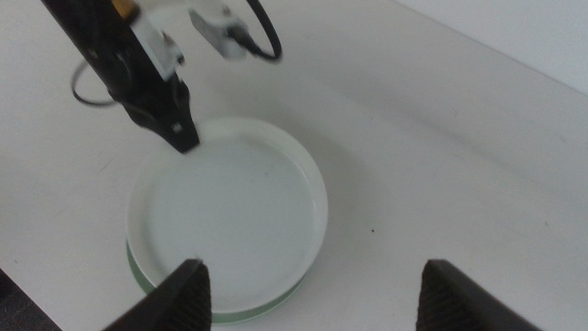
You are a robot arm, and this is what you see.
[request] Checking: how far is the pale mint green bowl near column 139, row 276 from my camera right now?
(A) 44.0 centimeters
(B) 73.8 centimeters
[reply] (A) 44.0 centimeters
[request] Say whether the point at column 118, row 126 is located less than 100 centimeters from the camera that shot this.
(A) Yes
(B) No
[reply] (A) Yes
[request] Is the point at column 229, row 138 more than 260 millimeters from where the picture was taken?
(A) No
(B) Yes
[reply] (B) Yes
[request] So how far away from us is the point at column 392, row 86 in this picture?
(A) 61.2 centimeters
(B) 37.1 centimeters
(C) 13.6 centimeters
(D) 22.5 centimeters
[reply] (A) 61.2 centimeters
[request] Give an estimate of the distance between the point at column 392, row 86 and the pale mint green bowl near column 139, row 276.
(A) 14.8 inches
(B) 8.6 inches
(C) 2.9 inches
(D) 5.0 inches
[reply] (A) 14.8 inches
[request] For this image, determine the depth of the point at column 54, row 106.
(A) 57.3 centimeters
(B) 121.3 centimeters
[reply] (A) 57.3 centimeters
